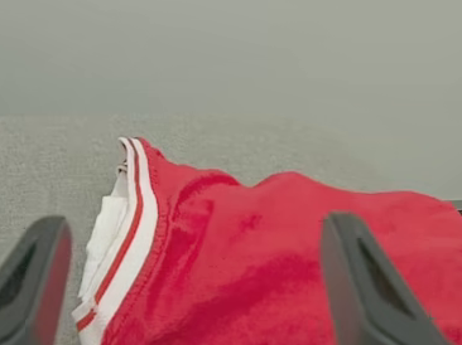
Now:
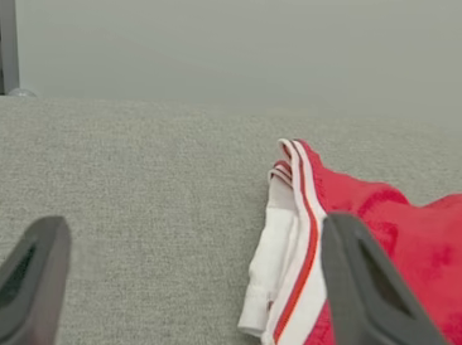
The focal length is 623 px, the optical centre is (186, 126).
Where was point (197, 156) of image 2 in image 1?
[57, 159]
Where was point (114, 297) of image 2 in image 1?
out of view
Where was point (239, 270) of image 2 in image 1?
[83, 251]
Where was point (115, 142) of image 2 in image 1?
out of view
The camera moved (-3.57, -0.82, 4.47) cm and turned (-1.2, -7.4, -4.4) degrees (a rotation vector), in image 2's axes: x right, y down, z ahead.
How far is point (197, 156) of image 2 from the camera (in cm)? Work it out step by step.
Same point in image 1: (57, 159)
Lens distortion: small
Corrected for the turn = (57, 159) rotated by (1.2, 7.4, 4.4) degrees = (138, 139)
Shift in x = 138 - 197 = -59 px
Pixels from centre = 138 - 186 = -48 px
Depth = (focal length × move right - pixels from centre × move ahead) / shift = (623 × (-3.57) - (-48) × 4.47) / (-59) = (-2224.11 - (-214.56)) / (-59) = -2009.55 / (-59) = 34.1 cm
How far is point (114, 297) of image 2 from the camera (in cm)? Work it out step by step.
Same point in image 1: out of view, so can't triangulate
Depth by eye ≈ 23.7 cm
